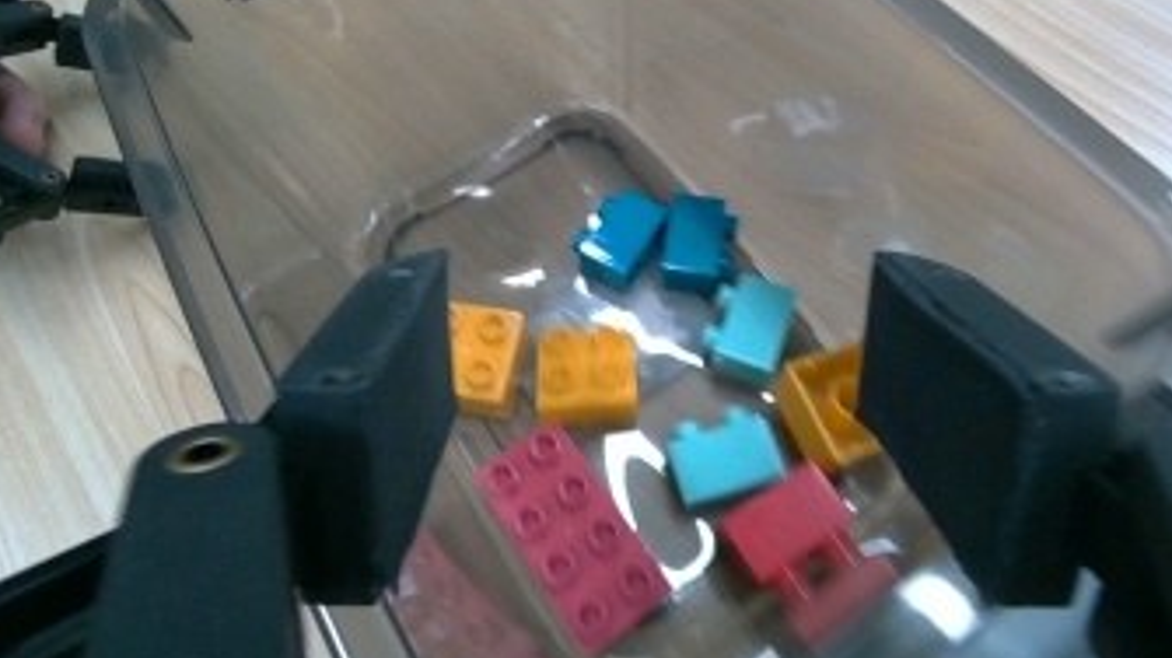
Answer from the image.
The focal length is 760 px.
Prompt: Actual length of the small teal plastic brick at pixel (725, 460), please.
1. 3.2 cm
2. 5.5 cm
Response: 1. 3.2 cm

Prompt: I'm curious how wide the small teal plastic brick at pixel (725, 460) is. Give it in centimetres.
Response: 1.9 cm

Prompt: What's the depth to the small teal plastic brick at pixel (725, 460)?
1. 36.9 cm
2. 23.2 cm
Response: 2. 23.2 cm

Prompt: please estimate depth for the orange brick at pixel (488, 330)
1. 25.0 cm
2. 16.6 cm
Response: 1. 25.0 cm

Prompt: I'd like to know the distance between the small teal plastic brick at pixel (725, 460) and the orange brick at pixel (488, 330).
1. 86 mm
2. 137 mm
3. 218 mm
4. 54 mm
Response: 1. 86 mm

